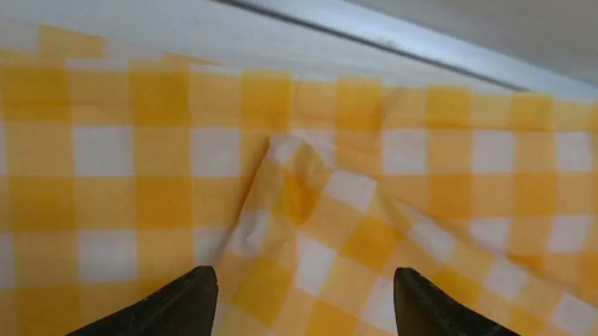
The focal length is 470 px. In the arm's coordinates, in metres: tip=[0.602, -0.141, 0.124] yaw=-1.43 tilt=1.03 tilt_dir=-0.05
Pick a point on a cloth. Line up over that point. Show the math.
Cloth: at (339, 325)
Spot straight below the gripper: (271, 276)
Gap right in the picture ≈ 0.036 m
Gap up in the picture ≈ -0.025 m
Picture right, in the arm's axes = (cos(yaw), sin(yaw)) = (cos(-1.43), sin(-1.43)) = (0.140, -0.990)
Picture up, in the arm's axes = (-sin(yaw), cos(yaw)) = (0.990, 0.140)
Move = gap right × picture right + gap up × picture up = 0.036 × (0.140, -0.990) + (-0.025) × (0.990, 0.140) = (-0.020, -0.039) m
New position = tip + move = (0.602, -0.141) + (-0.020, -0.039) = (0.582, -0.180) m
Length of the move = √((-0.020)² + (-0.039)²) = 0.044 m
Lined up already (within 0.02 m)? 0.044 ≥ 0.02, so no
